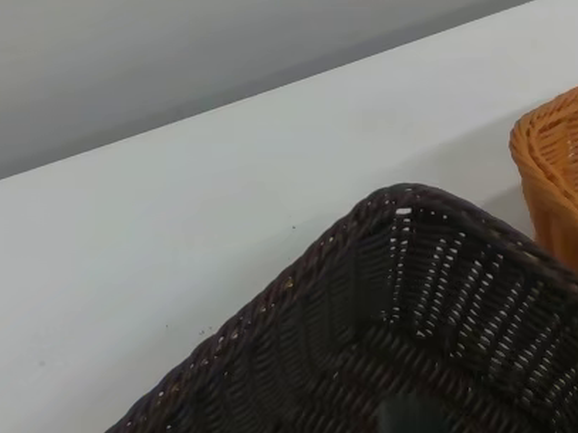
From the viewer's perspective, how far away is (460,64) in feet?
2.511

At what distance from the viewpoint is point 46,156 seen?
76.3 cm

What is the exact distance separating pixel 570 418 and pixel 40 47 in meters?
0.475

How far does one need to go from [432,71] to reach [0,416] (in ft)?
1.485

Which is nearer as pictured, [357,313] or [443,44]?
[357,313]

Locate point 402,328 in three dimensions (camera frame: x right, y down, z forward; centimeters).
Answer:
(7.2, 7.1, 54.7)

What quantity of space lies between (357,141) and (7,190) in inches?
10.67

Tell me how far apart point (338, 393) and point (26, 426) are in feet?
0.620

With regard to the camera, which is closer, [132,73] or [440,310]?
[440,310]

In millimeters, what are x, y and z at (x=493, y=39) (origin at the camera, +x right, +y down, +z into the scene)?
(180, -157, 790)

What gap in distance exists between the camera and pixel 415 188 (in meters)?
0.500

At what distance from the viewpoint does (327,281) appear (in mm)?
484

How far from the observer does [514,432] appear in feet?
1.638

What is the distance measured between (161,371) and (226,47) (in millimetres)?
345

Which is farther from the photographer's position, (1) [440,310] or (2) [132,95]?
(2) [132,95]

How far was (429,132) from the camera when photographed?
70.6 cm

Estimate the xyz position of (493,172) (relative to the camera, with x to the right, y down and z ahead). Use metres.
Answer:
(0.157, -0.033, 0.677)

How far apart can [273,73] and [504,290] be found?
411mm

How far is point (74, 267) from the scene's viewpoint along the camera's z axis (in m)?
0.600

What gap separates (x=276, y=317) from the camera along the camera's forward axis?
0.453m

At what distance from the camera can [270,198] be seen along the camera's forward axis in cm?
65.1
